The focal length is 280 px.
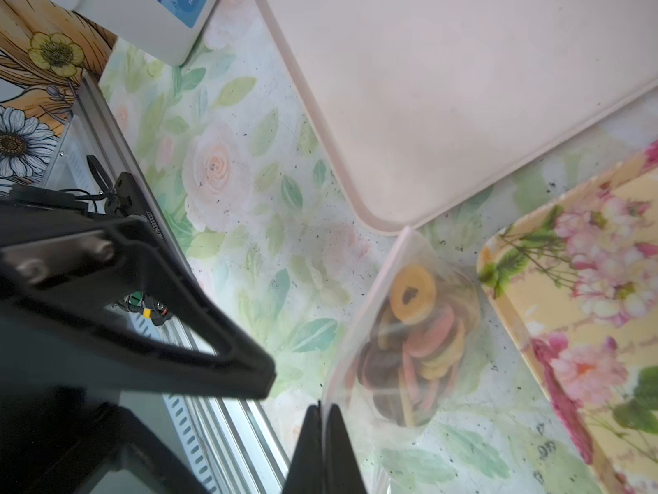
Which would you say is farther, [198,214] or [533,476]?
[198,214]

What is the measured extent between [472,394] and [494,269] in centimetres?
8.1

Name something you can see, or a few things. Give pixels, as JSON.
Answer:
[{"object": "clear ziploc bag", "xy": [415, 350]}]

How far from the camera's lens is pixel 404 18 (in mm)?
219

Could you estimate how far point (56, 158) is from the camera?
0.468m

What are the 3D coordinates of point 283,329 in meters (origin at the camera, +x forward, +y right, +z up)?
(0.262, -0.045, -0.074)

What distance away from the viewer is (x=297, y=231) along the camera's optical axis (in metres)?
0.259

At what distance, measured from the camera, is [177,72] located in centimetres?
34.5

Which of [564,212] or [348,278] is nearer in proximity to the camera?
[564,212]

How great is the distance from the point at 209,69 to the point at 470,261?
1.092 feet

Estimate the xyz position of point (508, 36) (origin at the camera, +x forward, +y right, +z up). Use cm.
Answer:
(18.8, 11.7, 12.8)

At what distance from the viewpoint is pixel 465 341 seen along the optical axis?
7.53 inches

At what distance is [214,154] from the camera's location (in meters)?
0.313

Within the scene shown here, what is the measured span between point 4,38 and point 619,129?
25.23 inches

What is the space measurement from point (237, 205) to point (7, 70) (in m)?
0.392

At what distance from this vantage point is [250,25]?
11.53 inches

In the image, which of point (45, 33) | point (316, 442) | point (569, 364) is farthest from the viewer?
point (45, 33)

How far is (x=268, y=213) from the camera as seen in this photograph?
0.275 meters
